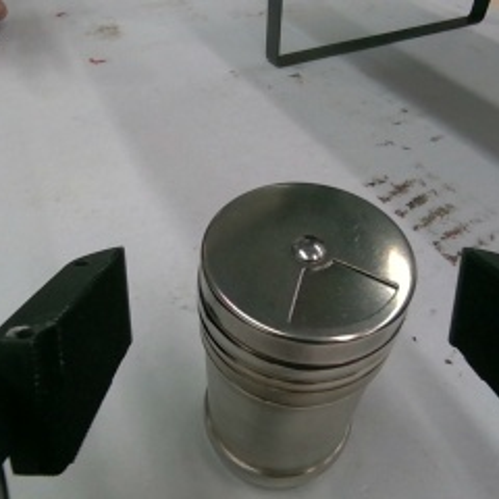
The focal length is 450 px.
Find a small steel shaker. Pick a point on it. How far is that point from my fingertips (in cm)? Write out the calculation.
Where the fingertips would meet: at (284, 274), depth ≈ 11.2 cm
Small steel shaker: at (306, 275), depth ≈ 8.1 cm
Forward = object depth - fingertip depth = 8.1 - 11.2 = -3.1 cm
Right of the fingertips ≈ 0.1 cm
Down from the fingertips ≈ -0.2 cm
Straight-line distance = √(forward² + right² + down²) = √((-3.1)² + 0.1² + (-0.2)²) = 3.1 cm
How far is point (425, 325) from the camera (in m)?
0.17
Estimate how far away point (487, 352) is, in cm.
9.1
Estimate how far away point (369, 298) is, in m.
0.08
